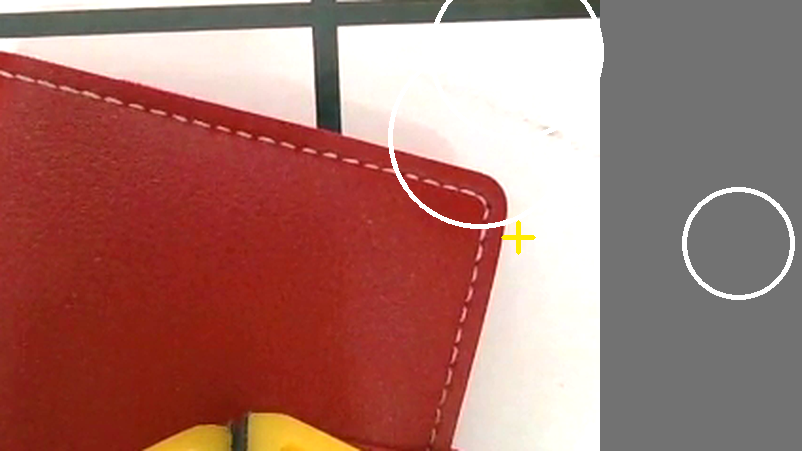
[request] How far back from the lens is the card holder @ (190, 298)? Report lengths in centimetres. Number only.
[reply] 10.0
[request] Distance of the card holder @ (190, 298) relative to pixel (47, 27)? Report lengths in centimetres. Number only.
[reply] 4.8
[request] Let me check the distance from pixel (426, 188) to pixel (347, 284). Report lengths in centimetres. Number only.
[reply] 1.7
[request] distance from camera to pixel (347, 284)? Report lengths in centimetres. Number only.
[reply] 10.3
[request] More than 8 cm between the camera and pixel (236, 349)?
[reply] yep
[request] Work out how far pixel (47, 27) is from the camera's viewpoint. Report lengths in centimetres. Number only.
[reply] 11.1
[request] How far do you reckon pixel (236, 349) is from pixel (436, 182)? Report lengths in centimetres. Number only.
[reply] 3.6
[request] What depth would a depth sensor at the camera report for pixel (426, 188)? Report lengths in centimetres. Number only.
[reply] 10.5
